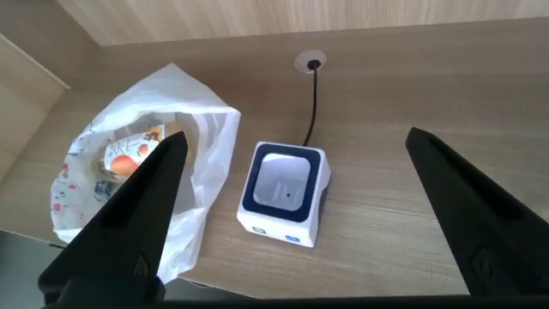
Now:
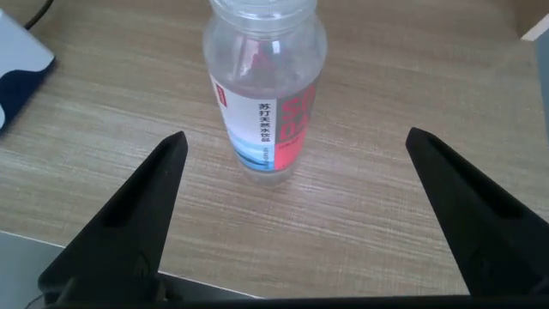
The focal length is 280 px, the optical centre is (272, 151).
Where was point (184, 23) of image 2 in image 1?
[417, 125]
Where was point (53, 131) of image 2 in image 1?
[351, 232]
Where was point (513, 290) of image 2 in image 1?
on the gripper
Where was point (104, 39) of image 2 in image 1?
[356, 149]
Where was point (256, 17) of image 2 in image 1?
out of view
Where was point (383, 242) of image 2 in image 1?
out of view
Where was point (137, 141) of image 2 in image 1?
[425, 235]
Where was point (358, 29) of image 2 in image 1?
out of view
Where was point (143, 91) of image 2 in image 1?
[410, 190]
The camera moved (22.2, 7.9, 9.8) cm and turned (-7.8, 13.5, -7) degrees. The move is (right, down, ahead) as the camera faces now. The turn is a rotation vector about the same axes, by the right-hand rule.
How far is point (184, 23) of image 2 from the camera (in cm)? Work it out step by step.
Same point in image 1: (417, 125)
Lens distortion: small
With the camera's turn undone = (417, 125) rotated by (7.8, -13.5, 7) degrees = (347, 103)
Parallax in x = 347 - 184 = 163 px
Pixels from centre = 347 - 272 = 75 px
Depth = (focal length × move right - pixels from centre × move ahead) / parallax = (280 × 22.2 - 75 × 9.8) / 163 = (6216 - 735) / 163 = 5481 / 163 = 33.6 cm
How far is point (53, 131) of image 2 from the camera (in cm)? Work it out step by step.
Same point in image 1: (351, 232)
Lens distortion: small
With the camera's turn undone = (351, 232) rotated by (7.8, -13.5, 7) degrees = (274, 194)
Parallax in x = 274 - 53 = 221 px
Pixels from centre = 274 - 272 = 2 px
Depth = (focal length × move right - pixels from centre × move ahead) / parallax = (280 × 22.2 - 2 × 9.8) / 221 = (6216 - 19.6) / 221 = 6196.4 / 221 = 28.0 cm
